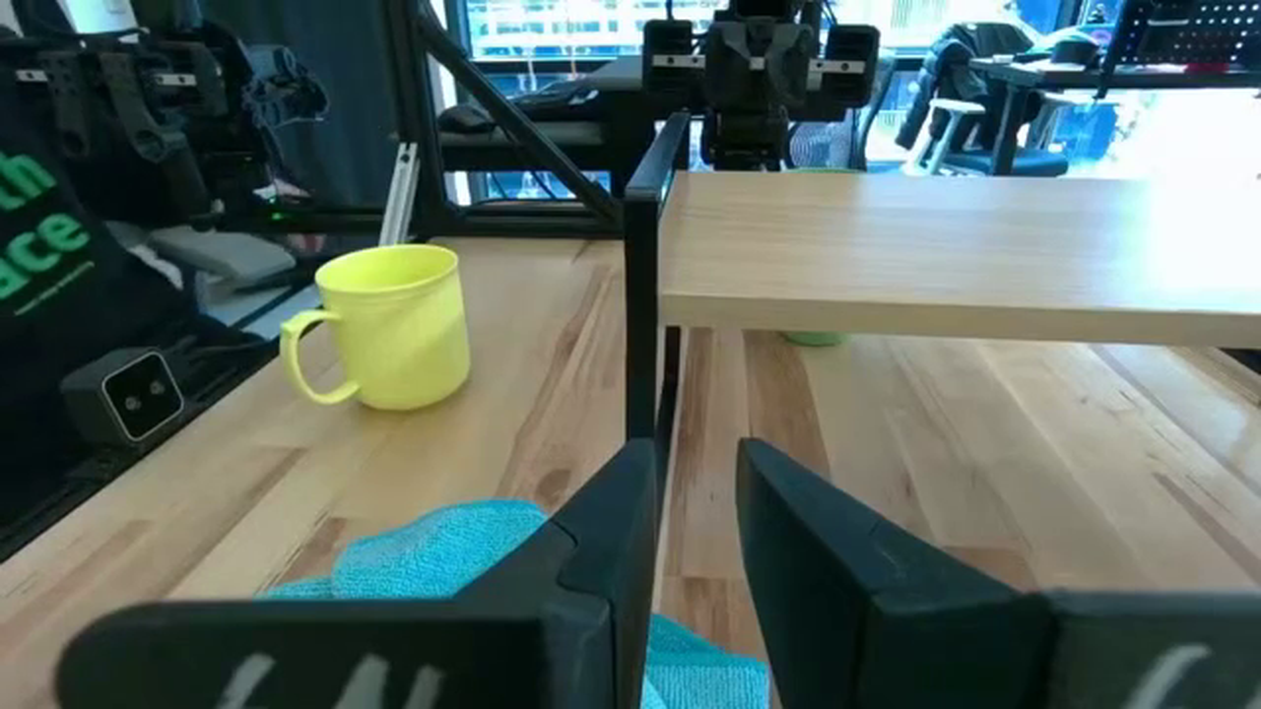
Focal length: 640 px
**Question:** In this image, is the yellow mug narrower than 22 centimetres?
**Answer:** yes

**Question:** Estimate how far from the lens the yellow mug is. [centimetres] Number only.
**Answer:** 36.9

